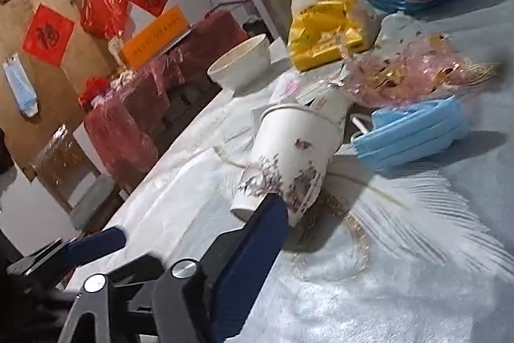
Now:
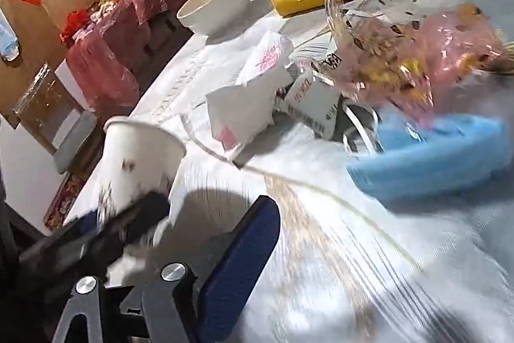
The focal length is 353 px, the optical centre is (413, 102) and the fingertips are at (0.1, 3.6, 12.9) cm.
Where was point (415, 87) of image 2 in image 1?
[401, 96]
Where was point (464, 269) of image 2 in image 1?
[437, 203]
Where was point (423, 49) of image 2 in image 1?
[407, 71]
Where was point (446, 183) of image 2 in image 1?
[421, 149]
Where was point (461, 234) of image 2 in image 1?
[434, 181]
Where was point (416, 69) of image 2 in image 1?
[402, 85]
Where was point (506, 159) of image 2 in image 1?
[465, 130]
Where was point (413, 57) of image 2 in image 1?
[400, 77]
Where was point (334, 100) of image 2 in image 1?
[344, 110]
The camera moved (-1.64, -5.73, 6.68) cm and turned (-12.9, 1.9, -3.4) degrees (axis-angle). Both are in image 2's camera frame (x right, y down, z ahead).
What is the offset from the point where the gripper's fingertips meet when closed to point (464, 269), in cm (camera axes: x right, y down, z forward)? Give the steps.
In image 1: (437, 203)
Lens distortion: significant, but it mostly cancels in the depth
Corrected for the turn = (437, 203) rotated by (12.9, -1.9, 3.4) degrees = (421, 122)
Shift in y = 122 - 269 = -147 px
Pixels from centre = 122 - 102 = 20 px
Depth = (focal length * move down - pixels from centre * move ahead) / shift = (353 * (-5.73) - 20 * 6.68) / (-147) = (-2022.69 - 133.6) / (-147) = -2156.29 / (-147) = 14.7 cm
Right of the camera ≈ 2.3 cm
Down from the camera ≈ 7.6 cm
From the fingertips = (right, down, depth) - fingertips = (2.3, 7.6, 14.7) - (0.1, 3.6, 12.9) = (2.2, 4.0, 1.8) cm
Is that point where the fingertips would close? no
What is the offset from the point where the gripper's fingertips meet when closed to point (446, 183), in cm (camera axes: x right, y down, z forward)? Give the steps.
In image 1: (421, 149)
Lens distortion: small
Corrected for the turn = (421, 149) rotated by (12.9, -1.9, 3.4) degrees = (409, 69)
Shift in y = 69 - 183 = -114 px
Pixels from centre = 69 - 102 = -33 px
Depth = (focal length * move down - pixels from centre * move ahead) / shift = (353 * (-5.73) - (-33) * 6.68) / (-114) = (-2022.69 - (-220.44)) / (-114) = -1802.25 / (-114) = 15.8 cm
Right of the camera = (x - centre x) * depth / focal length = (446 - 413) * 15.8 / 353 = 1.5 cm
Down from the camera = (y - centre y) * depth / focal length = (183 - 102) * 15.8 / 353 = 3.6 cm
From the fingertips = (right, down, depth) - fingertips = (1.5, 3.6, 15.8) - (0.1, 3.6, 12.9) = (1.4, 0.0, 2.9) cm
Is that point where the fingertips would close? no
